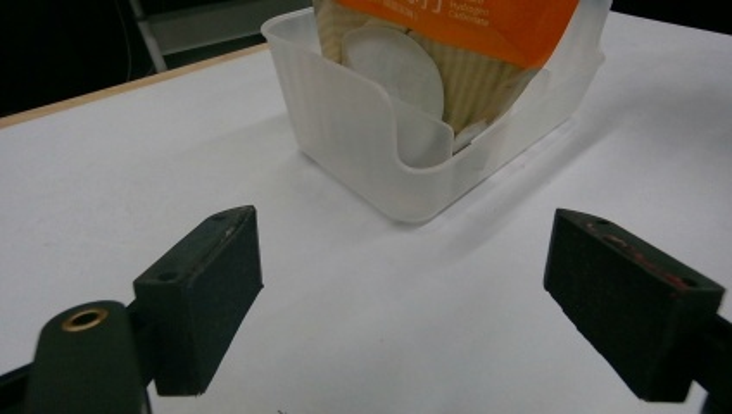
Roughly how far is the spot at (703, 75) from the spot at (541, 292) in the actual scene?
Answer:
35.7 centimeters
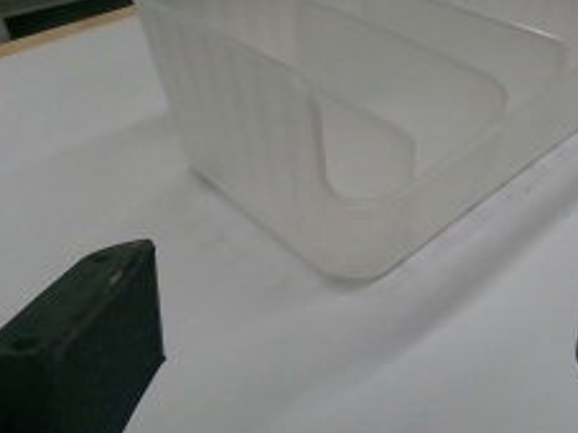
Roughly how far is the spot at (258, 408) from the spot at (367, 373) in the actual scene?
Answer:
4.1 centimeters
